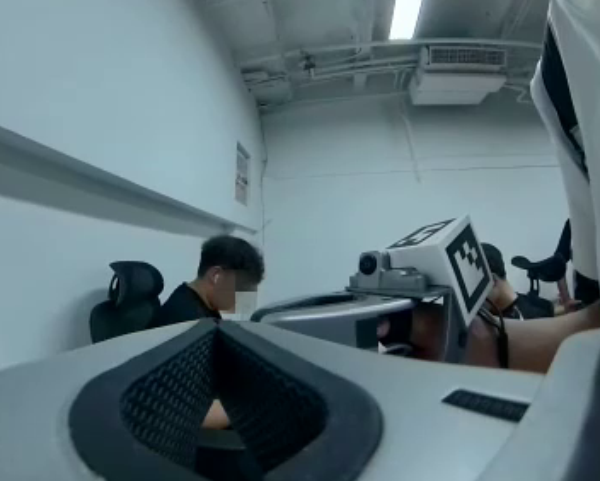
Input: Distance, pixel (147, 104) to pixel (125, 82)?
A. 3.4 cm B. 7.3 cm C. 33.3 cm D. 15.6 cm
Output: D.
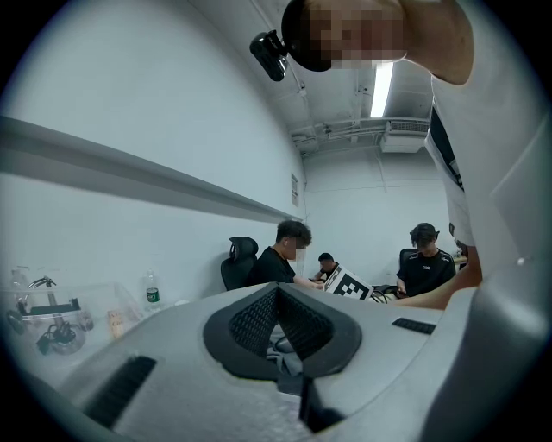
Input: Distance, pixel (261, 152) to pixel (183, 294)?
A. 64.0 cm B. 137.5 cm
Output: B.
